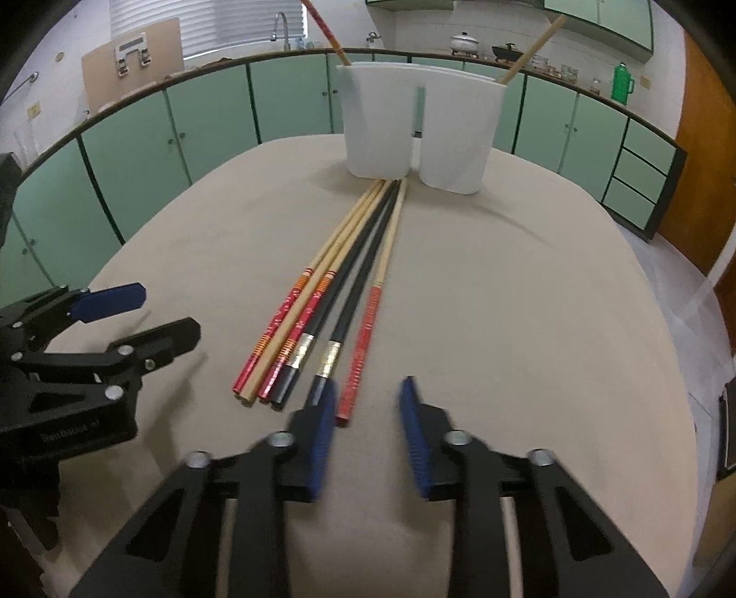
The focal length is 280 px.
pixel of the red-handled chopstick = <363, 349>
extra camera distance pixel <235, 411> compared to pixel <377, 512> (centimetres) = 2.7
